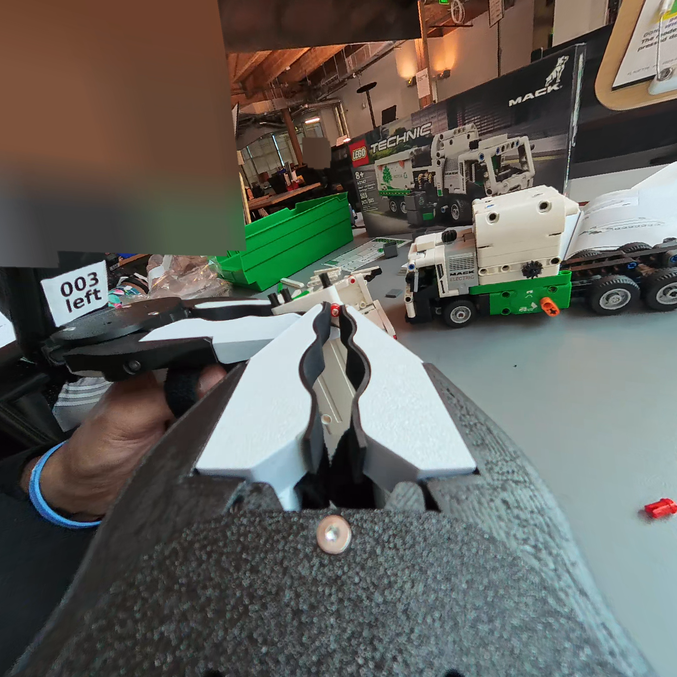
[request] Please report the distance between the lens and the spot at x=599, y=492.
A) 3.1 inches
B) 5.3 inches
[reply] B) 5.3 inches
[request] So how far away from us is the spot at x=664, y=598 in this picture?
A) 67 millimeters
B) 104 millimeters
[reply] B) 104 millimeters
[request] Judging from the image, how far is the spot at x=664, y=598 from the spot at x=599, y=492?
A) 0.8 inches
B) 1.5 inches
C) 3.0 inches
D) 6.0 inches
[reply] B) 1.5 inches
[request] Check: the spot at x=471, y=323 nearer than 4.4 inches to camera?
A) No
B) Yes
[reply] A) No
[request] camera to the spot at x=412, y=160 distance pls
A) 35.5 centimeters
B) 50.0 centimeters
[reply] B) 50.0 centimeters
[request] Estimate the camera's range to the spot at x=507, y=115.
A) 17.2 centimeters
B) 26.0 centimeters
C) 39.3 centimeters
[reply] C) 39.3 centimeters
